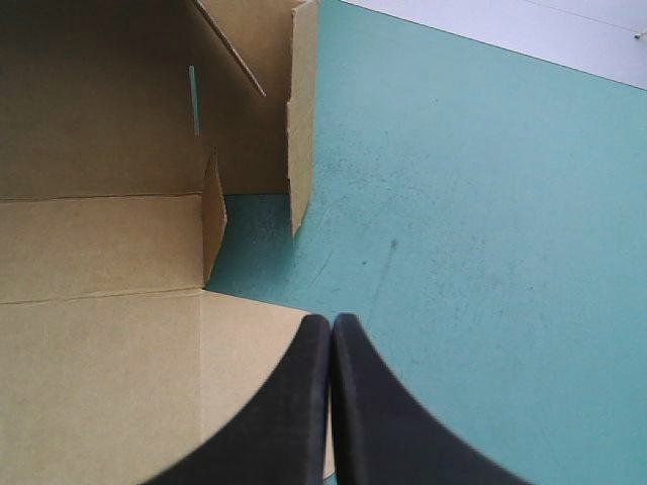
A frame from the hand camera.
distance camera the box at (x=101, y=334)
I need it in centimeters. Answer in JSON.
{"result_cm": 38.7}
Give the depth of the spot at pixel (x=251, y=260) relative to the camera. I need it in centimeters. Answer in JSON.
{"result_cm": 44.3}
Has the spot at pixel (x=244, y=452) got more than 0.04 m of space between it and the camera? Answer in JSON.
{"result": true}
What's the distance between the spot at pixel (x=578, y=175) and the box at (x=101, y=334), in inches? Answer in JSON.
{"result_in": 19.9}
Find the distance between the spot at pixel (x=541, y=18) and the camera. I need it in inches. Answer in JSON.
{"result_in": 78.9}
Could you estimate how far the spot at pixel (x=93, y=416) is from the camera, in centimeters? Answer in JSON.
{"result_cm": 35.4}
